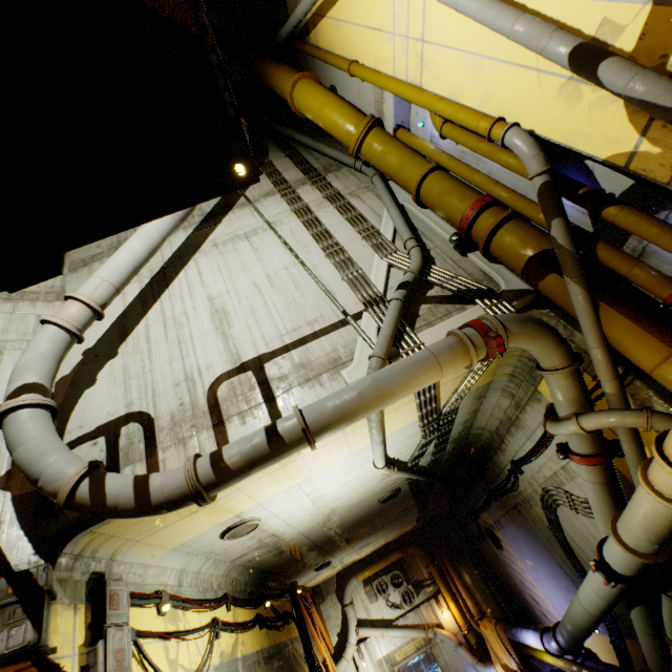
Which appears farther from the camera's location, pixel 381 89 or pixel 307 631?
pixel 307 631

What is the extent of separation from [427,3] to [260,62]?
6.82 meters

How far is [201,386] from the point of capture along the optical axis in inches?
222

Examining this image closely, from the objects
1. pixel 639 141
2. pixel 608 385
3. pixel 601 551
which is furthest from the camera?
pixel 601 551

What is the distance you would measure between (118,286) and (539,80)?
280 inches

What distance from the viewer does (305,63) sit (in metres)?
10.5

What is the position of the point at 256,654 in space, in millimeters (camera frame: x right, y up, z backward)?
(-2042, -8210, -8656)

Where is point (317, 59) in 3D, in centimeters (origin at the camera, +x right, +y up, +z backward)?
(-48, 721, -875)

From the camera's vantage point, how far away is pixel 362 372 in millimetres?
5250

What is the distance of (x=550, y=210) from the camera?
4426 mm

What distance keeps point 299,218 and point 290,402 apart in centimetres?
480

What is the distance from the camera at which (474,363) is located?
473 cm

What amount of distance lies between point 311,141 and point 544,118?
7149 millimetres

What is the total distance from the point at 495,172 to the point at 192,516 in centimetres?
805

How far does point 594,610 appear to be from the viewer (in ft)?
20.0

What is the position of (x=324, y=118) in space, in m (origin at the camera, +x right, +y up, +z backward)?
(-0.26, 5.11, -7.88)

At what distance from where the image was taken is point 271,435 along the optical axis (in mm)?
4297

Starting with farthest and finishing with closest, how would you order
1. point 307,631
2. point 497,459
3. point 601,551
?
point 307,631
point 497,459
point 601,551

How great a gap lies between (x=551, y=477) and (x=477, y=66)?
821 centimetres

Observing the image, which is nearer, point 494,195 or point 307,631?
point 494,195

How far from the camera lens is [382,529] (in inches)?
598

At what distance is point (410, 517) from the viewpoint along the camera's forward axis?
16.0 meters

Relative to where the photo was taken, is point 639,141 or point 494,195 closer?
point 639,141
